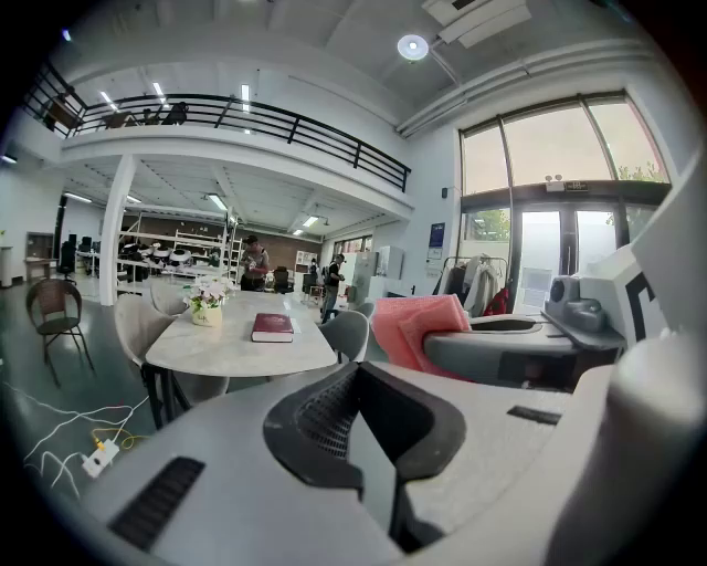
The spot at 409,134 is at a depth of eleven feet.
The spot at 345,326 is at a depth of three feet.
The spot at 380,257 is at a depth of twelve feet.
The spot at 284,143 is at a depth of seven feet.
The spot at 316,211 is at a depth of fifteen feet.
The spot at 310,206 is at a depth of thirteen feet.
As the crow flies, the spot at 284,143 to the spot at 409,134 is eleven feet.
